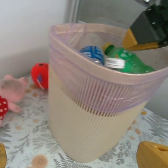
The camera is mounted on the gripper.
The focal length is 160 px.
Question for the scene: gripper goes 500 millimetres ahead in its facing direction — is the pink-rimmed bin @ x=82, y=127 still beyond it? nope
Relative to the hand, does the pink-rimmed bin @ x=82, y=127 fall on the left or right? Right.
